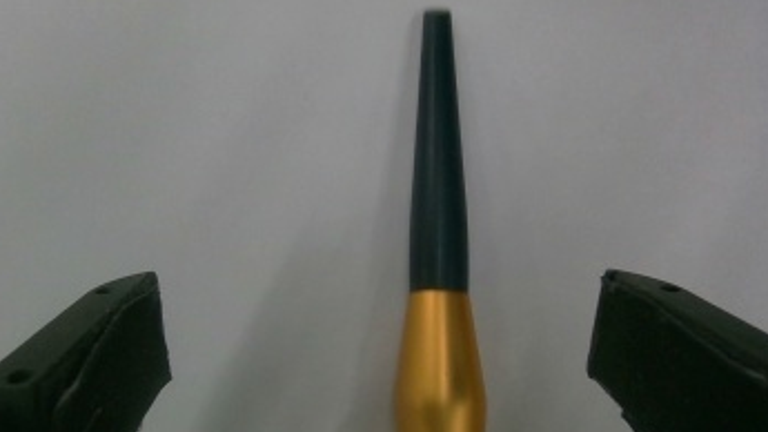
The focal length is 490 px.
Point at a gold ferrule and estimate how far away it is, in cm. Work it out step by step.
Position in the image: (439, 384)
Endpoints: (397, 380), (481, 380)
Apparent size = 481 - 397 = 84 px
Real size ≈ 2.2 cm
Depth = focal length · real size / apparent size = 490 · 2.2 / 84 = 12.8 cm
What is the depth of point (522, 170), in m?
0.157
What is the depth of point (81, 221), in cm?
15.5
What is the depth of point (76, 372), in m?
0.065
